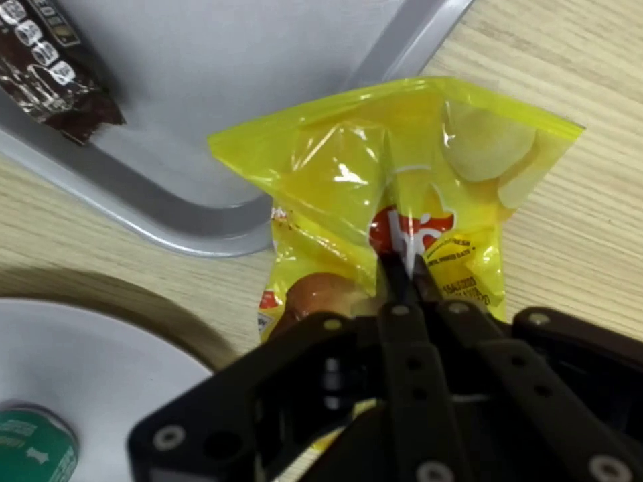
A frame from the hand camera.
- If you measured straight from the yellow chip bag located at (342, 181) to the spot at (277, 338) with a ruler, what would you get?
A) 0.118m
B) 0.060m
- B)
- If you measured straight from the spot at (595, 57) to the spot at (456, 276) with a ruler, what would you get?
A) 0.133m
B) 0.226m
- A)
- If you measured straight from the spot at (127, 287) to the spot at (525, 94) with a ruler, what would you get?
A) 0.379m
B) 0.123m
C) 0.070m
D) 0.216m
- D)
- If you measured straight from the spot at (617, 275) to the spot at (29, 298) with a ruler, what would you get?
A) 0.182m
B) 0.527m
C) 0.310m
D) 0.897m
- C)
